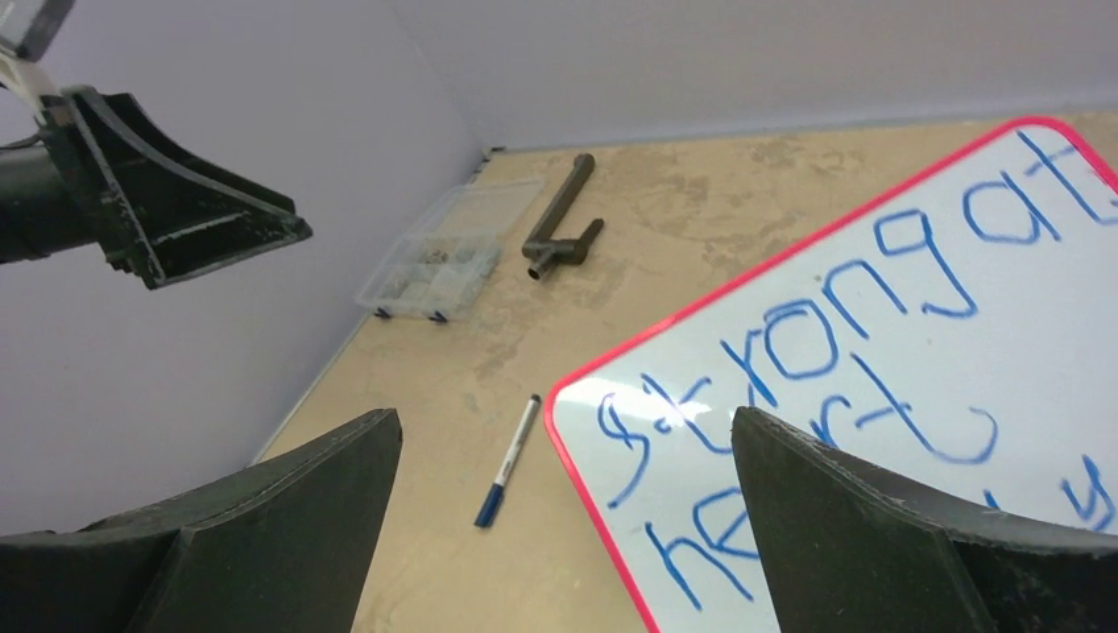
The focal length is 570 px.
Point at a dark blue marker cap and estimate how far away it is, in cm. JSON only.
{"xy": [487, 514], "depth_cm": 52.8}
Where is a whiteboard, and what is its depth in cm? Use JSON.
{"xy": [918, 335], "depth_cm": 31.9}
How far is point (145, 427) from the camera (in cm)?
69.9
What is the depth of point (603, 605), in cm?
43.7
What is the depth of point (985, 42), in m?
0.549
